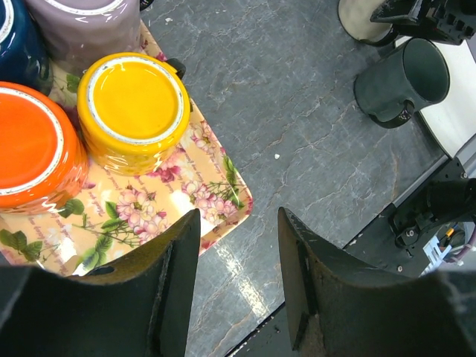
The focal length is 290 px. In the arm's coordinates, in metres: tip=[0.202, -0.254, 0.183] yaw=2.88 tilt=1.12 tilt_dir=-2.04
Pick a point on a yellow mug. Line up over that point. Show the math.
Yellow mug: at (132, 96)
Where the gripper would land: (177, 227)
Gap right in the picture ≈ -0.054 m
Gap up in the picture ≈ 0.093 m
Picture right, in the arm's axes = (cos(yaw), sin(yaw)) = (cos(2.88), sin(2.88)) = (-0.966, 0.259)
Picture up, in the arm's axes = (-sin(yaw), cos(yaw)) = (-0.259, -0.966)
Move = gap right × picture right + gap up × picture up = -0.054 × (-0.966, 0.259) + 0.093 × (-0.259, -0.966) = (0.028, -0.104) m
Goal = tip + move = (0.202, -0.254) + (0.028, -0.104) = (0.230, -0.358) m
Length of the move = √(0.028² + (-0.104)²) = 0.108 m
Lined up before moving (within 0.02 m)? 0.108 ≥ 0.02, so no
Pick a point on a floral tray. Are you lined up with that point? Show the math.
Floral tray: at (117, 212)
Where the gripper would land: (177, 227)
Gap right in the picture ≈ -0.058 m
Gap up in the picture ≈ 0.013 m
Picture right, in the arm's axes = (cos(yaw), sin(yaw)) = (cos(2.88), sin(2.88)) = (-0.966, 0.259)
Picture up, in the arm's axes = (-sin(yaw), cos(yaw)) = (-0.259, -0.966)
Move = gap right × picture right + gap up × picture up = -0.058 × (-0.966, 0.259) + 0.013 × (-0.259, -0.966) = (0.053, -0.028) m
Goal = tip + move = (0.202, -0.254) + (0.053, -0.028) = (0.255, -0.282) m
Length of the move = √(0.053² + (-0.028)²) = 0.060 m
Lined up (within 0.02 m)? 0.060 ≥ 0.02, so no
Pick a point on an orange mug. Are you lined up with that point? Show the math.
Orange mug: at (43, 158)
Where the gripper would land: (177, 227)
Gap right in the picture ≈ -0.106 m
Gap up in the picture ≈ 0.040 m
Picture right, in the arm's axes = (cos(yaw), sin(yaw)) = (cos(2.88), sin(2.88)) = (-0.966, 0.259)
Picture up, in the arm's axes = (-sin(yaw), cos(yaw)) = (-0.259, -0.966)
Move = gap right × picture right + gap up × picture up = -0.106 × (-0.966, 0.259) + 0.040 × (-0.259, -0.966) = (0.092, -0.066) m
Goal = tip + move = (0.202, -0.254) + (0.092, -0.066) = (0.294, -0.320) m
Length of the move = √(0.092² + (-0.066)²) = 0.113 m
Lined up (within 0.02 m)? 0.113 ≥ 0.02, so no
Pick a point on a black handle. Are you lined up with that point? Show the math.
Black handle: at (407, 113)
Where the gripper would land: (177, 227)
Gap right in the picture ≈ 0.261 m
Gap up in the picture ≈ 0.137 m
Picture right, in the arm's axes = (cos(yaw), sin(yaw)) = (cos(2.88), sin(2.88)) = (-0.966, 0.259)
Picture up, in the arm's axes = (-sin(yaw), cos(yaw)) = (-0.259, -0.966)
Move = gap right × picture right + gap up × picture up = 0.261 × (-0.966, 0.259) + 0.137 × (-0.259, -0.966) = (-0.288, -0.065) m
Goal = tip + move = (0.202, -0.254) + (-0.288, -0.065) = (-0.086, -0.319) m
Length of the move = √((-0.288)² + (-0.065)²) = 0.295 m
Lined up (within 0.02 m)? 0.295 ≥ 0.02, so no
